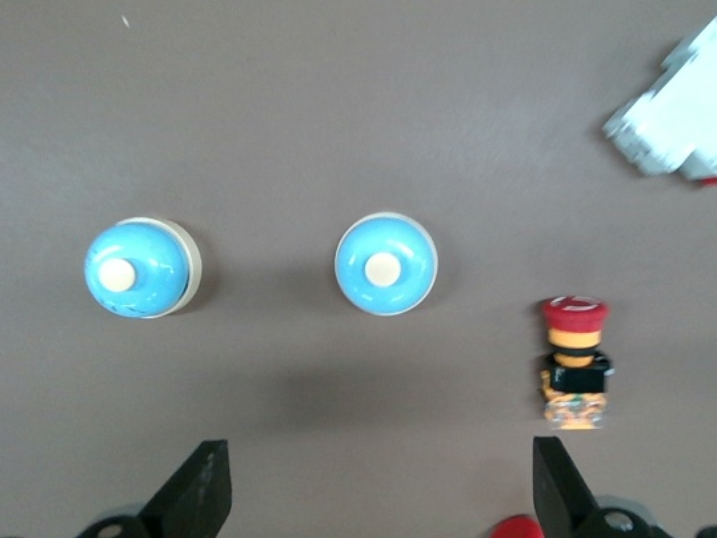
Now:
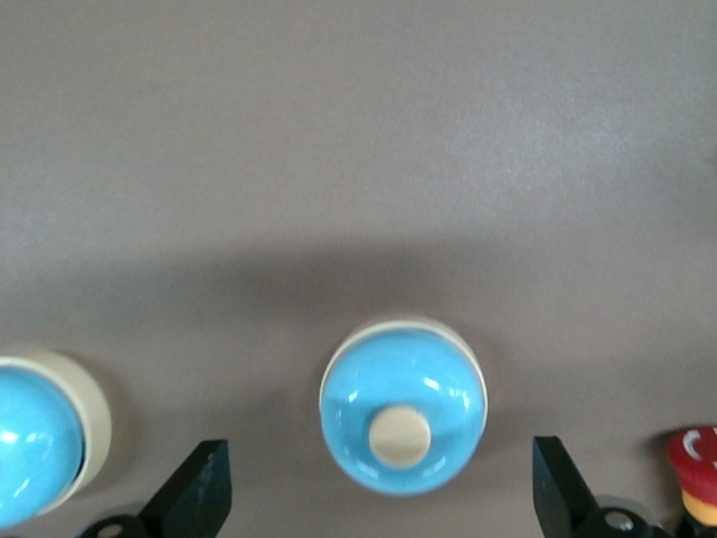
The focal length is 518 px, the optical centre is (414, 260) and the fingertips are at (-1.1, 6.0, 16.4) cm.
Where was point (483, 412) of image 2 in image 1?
[433, 270]
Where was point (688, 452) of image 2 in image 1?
[553, 303]
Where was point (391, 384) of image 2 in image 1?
[380, 243]
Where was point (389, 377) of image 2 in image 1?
[380, 240]
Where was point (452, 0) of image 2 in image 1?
[435, 22]
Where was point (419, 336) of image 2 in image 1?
[399, 222]
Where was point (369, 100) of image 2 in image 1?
[380, 78]
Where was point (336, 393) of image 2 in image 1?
[348, 246]
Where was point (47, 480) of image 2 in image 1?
[166, 294]
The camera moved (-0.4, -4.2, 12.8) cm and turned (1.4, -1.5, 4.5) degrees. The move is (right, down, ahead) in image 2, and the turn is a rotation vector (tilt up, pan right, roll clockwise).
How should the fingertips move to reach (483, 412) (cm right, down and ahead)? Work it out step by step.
In image 1: (433, 270)
Lens distortion: small
Without the rotation = (433, 270) rotated by (-1.4, 1.5, -4.5) degrees = (448, 281)
Shift in y = 281 - 412 = -131 px
Pixels from centre = 281 - 260 = 21 px
Depth = (focal length * move down - pixels from centre * move ahead) / shift = (518 * (-4.2) - 21 * 12.8) / (-131) = (-2175.6 - 268.8) / (-131) = -2444.4 / (-131) = 18.7 cm
Right of the camera = (x - centre x) * depth / focal length = (483 - 414) * 18.7 / 518 = 2.5 cm
Down from the camera = (y - centre y) * depth / focal length = (412 - 260) * 18.7 / 518 = 5.5 cm
Offset = (right, down, depth) - fingertips = (2.5, 5.5, 18.7) - (-1.1, 6.0, 16.4) = (3.6, -0.5, 2.3) cm
If I closed now, would that point be between the fingertips? no
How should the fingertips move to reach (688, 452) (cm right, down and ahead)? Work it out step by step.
In image 1: (553, 303)
Lens distortion: small
Without the rotation = (553, 303) rotated by (-1.4, 1.5, -4.5) degrees = (571, 304)
Shift in y = 304 - 452 = -148 px
Pixels from centre = 304 - 260 = 44 px
Depth = (focal length * move down - pixels from centre * move ahead) / shift = (518 * (-4.2) - 44 * 12.8) / (-148) = (-2175.6 - 563.2) / (-148) = -2738.8 / (-148) = 18.5 cm
Right of the camera = (x - centre x) * depth / focal length = (688 - 414) * 18.5 / 518 = 9.8 cm
Down from the camera = (y - centre y) * depth / focal length = (452 - 260) * 18.5 / 518 = 6.9 cm
Offset = (right, down, depth) - fingertips = (9.8, 6.9, 18.5) - (-1.1, 6.0, 16.4) = (10.9, 0.9, 2.1) cm
If I closed now, would that point be between the fingertips? no
